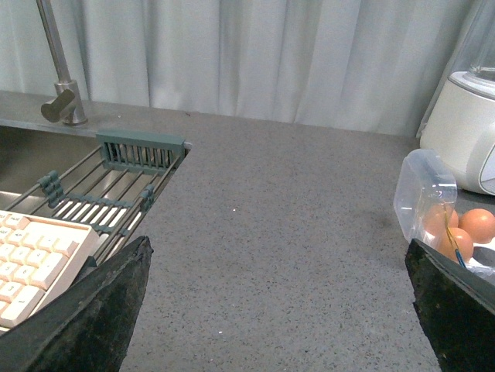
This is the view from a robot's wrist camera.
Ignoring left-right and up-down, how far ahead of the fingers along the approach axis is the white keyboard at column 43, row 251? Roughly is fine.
6 inches
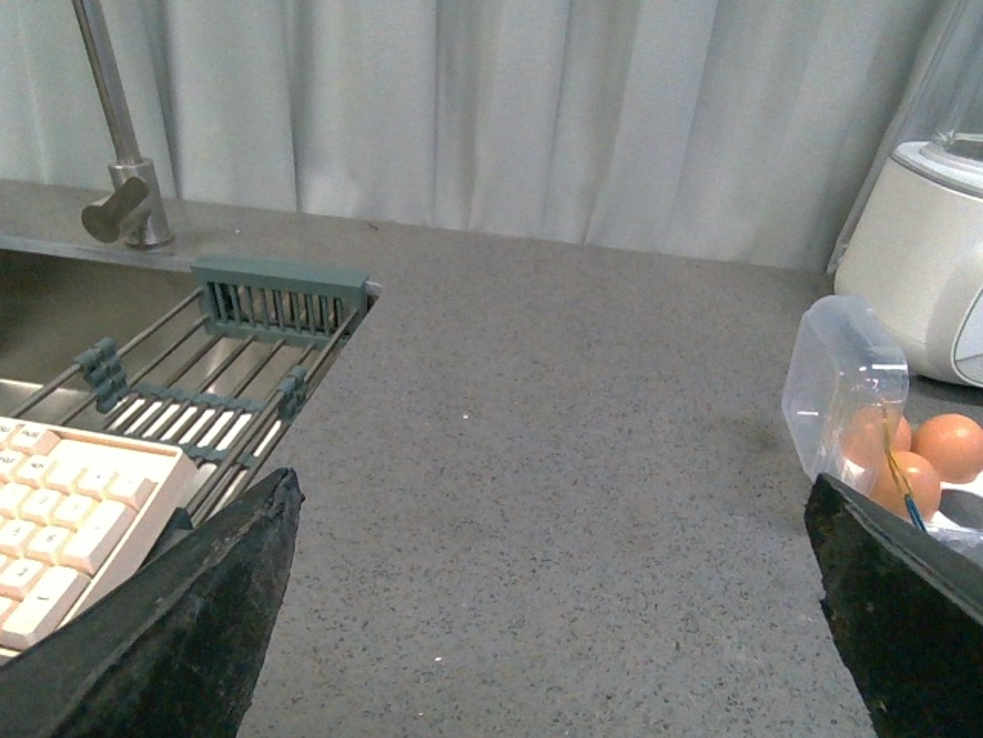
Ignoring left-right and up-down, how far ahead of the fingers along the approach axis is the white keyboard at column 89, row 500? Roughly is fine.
6 inches
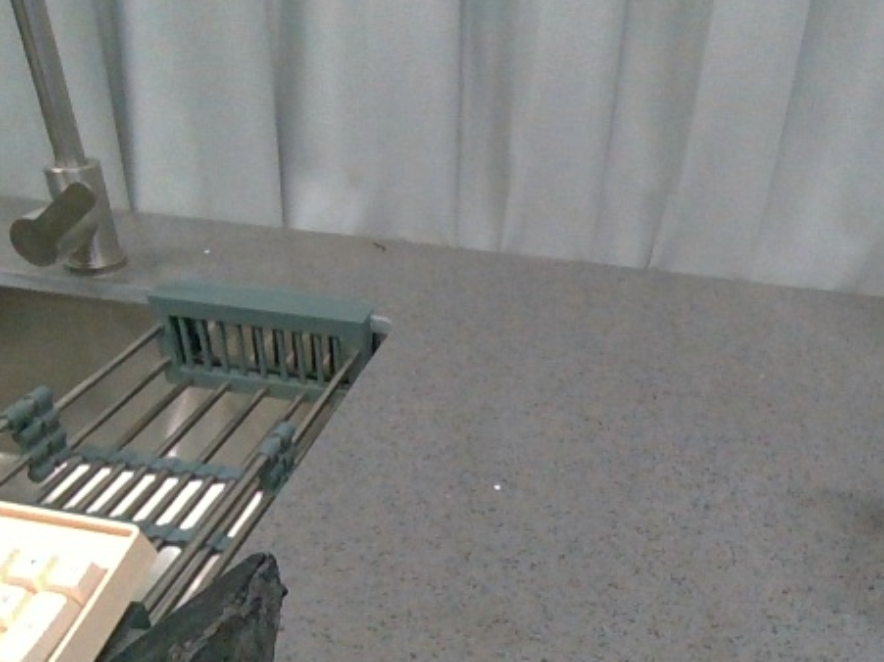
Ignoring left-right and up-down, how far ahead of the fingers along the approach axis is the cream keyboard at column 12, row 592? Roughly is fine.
6 inches
